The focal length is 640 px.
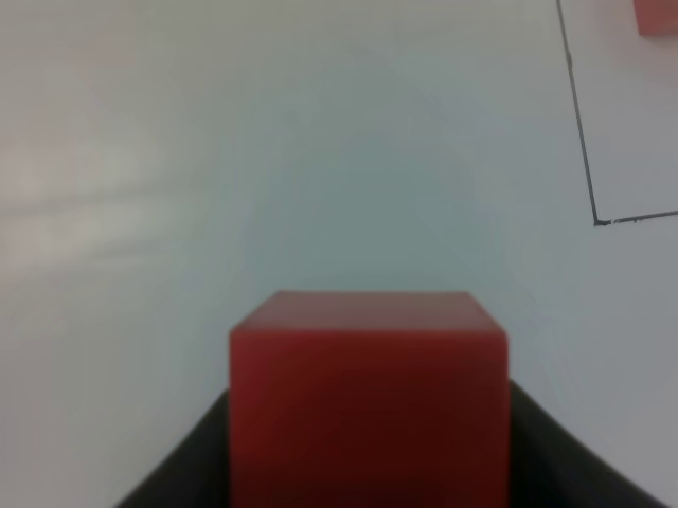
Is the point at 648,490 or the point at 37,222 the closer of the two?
the point at 648,490

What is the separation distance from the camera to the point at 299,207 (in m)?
0.324

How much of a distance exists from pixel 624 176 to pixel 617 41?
0.079 metres

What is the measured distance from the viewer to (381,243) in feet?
1.097

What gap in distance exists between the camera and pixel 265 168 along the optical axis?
320 millimetres

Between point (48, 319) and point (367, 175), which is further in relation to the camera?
point (367, 175)

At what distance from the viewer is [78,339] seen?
0.296 metres

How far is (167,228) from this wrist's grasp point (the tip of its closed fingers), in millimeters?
210

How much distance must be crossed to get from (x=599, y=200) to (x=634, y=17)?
11.2 centimetres

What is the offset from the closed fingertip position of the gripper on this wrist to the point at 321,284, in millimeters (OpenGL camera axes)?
(-13, 15, -205)

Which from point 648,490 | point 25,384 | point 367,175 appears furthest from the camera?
point 367,175

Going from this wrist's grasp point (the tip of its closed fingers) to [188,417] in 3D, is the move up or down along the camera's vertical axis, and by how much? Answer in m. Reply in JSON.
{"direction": "down", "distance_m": 0.047}

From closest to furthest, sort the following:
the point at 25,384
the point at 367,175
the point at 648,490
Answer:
the point at 648,490 < the point at 25,384 < the point at 367,175

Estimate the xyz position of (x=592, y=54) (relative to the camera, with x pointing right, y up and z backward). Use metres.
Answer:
(0.144, 0.115, -0.374)

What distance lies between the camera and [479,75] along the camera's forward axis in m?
0.352

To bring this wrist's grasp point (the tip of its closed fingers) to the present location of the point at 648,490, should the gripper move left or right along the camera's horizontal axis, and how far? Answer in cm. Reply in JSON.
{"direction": "right", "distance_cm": 4.1}

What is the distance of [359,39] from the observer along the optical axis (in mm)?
335

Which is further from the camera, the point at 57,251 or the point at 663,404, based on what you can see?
the point at 663,404

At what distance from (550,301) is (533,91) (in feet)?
0.383

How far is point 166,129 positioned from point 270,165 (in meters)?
0.052

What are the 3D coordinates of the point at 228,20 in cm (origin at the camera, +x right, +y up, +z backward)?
(-5.5, 11.5, -31.8)

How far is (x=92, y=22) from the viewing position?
0.304m

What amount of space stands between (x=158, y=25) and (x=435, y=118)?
0.481 ft

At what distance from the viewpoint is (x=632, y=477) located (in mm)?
97

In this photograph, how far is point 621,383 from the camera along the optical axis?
14.52 inches

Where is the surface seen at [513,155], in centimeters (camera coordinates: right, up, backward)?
(9.4, 5.5, -35.6)

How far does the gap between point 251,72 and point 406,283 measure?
5.20 inches
